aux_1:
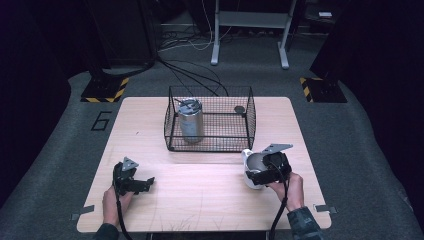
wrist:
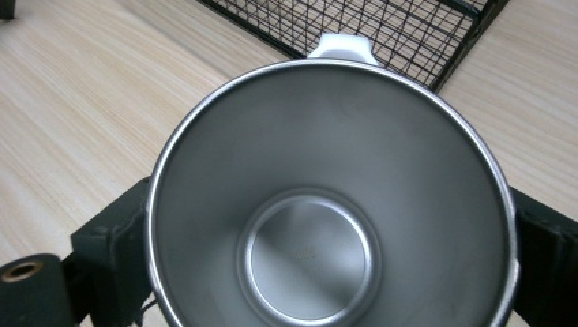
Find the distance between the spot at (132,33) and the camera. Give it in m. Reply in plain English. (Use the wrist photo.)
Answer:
It's about 0.275 m away.
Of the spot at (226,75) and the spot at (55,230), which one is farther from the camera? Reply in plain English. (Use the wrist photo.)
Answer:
The spot at (226,75) is more distant.
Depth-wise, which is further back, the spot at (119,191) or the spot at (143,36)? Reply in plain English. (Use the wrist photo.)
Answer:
The spot at (143,36), by depth.
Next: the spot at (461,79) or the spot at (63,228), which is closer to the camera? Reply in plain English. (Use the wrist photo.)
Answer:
Closer: the spot at (63,228)
